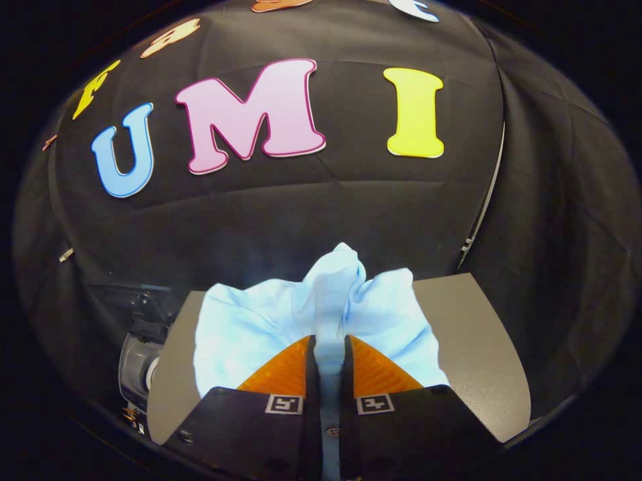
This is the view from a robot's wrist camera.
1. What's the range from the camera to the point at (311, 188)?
21.4 inches
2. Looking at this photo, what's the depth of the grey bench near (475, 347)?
6.2 inches
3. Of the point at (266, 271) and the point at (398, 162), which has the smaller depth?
the point at (398, 162)
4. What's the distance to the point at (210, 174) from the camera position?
19.9 inches
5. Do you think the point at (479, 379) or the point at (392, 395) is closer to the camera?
the point at (392, 395)
